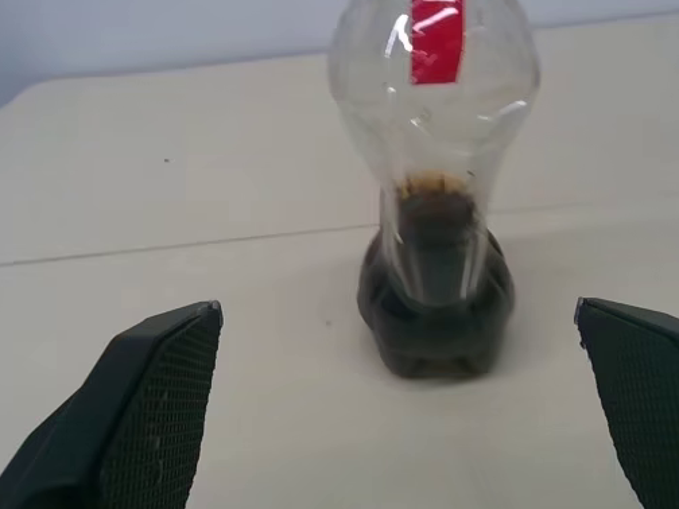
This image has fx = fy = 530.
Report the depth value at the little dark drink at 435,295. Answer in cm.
17.3
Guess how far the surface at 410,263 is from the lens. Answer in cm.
16.9
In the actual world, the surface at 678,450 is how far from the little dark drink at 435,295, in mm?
106
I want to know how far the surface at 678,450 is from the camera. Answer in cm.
6.9
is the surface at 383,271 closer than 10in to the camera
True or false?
True.
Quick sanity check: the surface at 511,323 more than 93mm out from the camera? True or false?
True.
